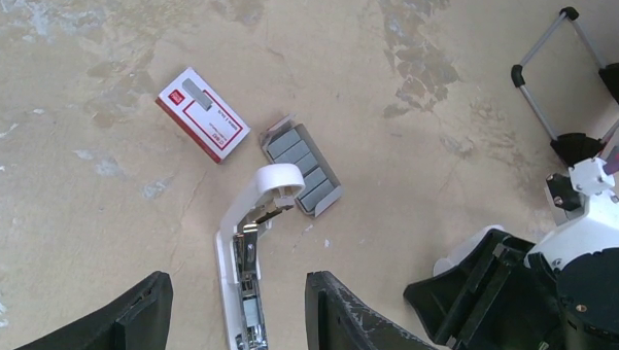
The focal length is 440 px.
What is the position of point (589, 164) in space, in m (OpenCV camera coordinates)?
(0.180, -0.006, 0.304)

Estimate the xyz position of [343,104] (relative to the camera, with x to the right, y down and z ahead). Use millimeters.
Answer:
(30, -65, 424)

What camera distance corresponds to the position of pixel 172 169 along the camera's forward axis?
0.34m

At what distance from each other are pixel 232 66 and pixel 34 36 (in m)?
0.15

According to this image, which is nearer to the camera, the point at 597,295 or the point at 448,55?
the point at 597,295

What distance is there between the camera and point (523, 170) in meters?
0.53

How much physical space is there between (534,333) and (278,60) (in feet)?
0.94

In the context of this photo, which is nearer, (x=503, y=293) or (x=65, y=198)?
(x=65, y=198)

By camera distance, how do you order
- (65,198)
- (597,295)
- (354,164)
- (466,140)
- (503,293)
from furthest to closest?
(466,140), (354,164), (503,293), (65,198), (597,295)

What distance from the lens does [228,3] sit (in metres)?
0.38

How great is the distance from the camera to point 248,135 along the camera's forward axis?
0.37 m

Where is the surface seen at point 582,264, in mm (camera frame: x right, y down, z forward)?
(140, 46, 238)

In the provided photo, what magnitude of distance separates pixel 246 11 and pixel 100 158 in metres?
0.18

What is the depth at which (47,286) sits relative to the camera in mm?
281

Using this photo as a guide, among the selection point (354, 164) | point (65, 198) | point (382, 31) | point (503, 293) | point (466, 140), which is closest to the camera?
point (65, 198)

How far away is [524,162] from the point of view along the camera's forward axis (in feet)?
1.75

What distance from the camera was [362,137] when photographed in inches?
16.87

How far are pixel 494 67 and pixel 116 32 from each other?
1.345 ft

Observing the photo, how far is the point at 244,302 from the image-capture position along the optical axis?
32.1 cm

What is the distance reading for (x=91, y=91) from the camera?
317 mm

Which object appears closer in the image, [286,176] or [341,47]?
[286,176]

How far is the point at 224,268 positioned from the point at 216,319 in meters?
0.04

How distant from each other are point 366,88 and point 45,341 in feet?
1.29
